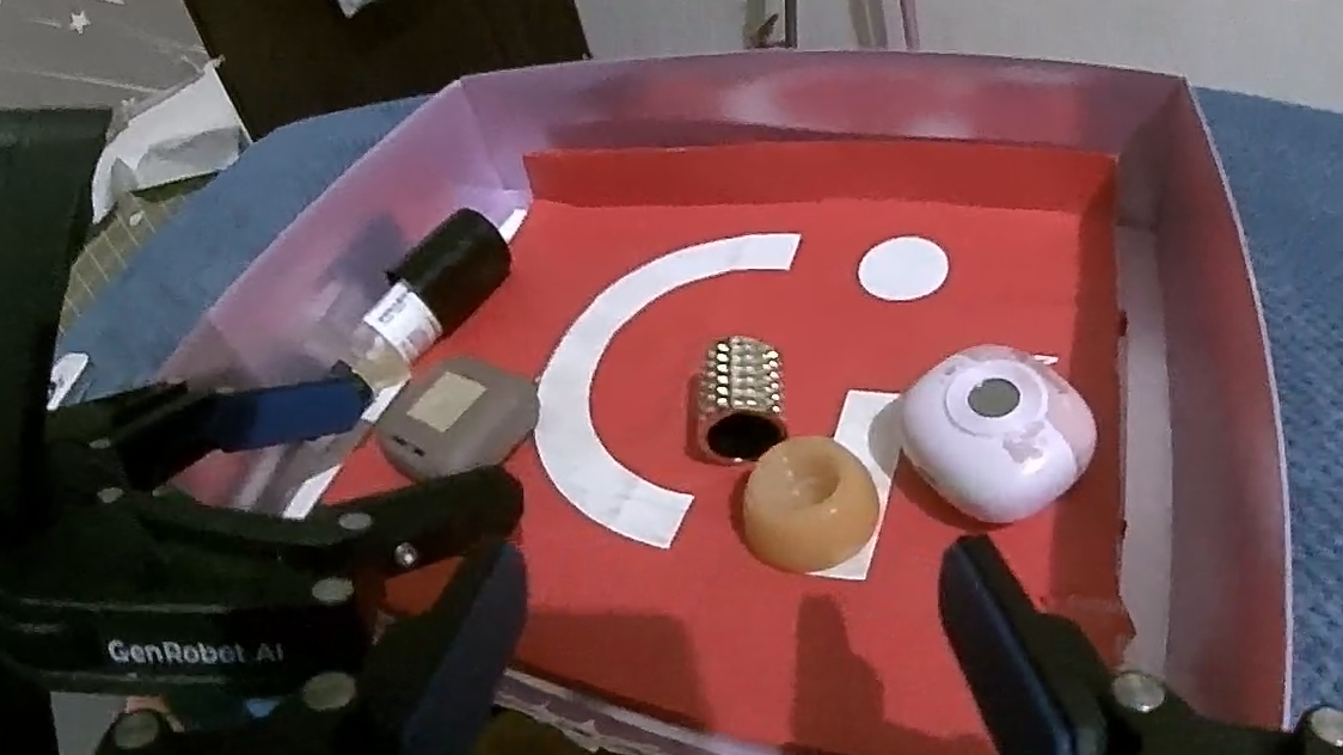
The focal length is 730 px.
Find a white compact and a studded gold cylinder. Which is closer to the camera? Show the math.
White compact: at (997, 431), depth ≈ 17.1 cm
Studded gold cylinder: at (737, 387), depth ≈ 20.7 cm
Comparison: 17.1 < 20.7
Closer to the camera: white compact
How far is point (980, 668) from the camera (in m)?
0.093
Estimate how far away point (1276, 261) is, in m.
0.227
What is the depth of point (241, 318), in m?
0.231
